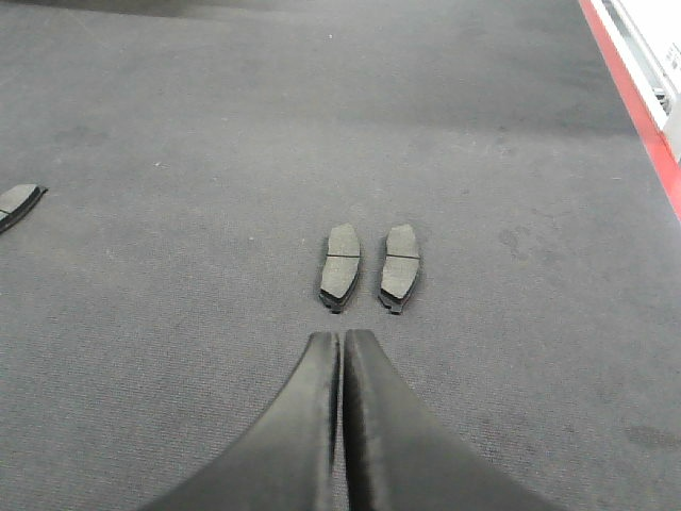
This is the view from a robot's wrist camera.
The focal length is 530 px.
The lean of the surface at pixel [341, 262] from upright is 87°.
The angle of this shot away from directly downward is 43°.
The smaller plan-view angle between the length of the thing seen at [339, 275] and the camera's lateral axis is 83°.
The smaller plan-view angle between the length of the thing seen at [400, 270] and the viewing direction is 8°.
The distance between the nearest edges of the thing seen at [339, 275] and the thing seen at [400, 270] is 2.3 centimeters.
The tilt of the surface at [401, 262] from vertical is 89°.
